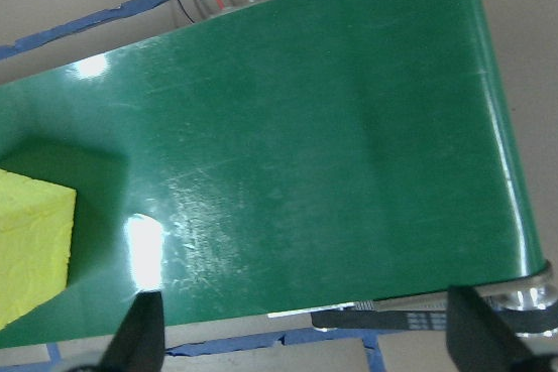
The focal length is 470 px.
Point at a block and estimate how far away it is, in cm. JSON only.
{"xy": [6, 220], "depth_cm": 21.5}
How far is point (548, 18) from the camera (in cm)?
25.5
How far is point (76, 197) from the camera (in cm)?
25.5
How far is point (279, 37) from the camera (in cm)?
22.0
